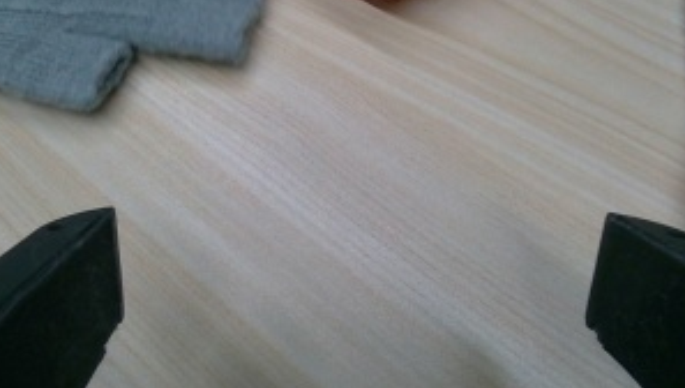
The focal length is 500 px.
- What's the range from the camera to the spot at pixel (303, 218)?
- 13.9 cm
